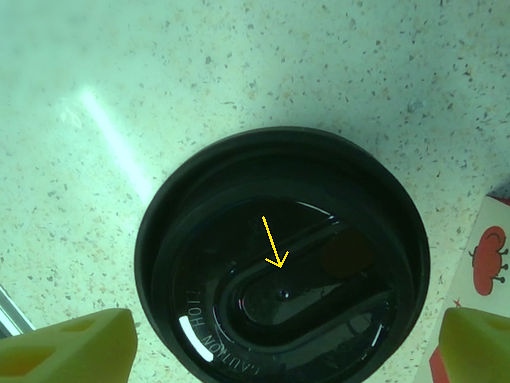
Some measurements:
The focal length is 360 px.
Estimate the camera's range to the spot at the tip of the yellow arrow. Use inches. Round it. around 4 in
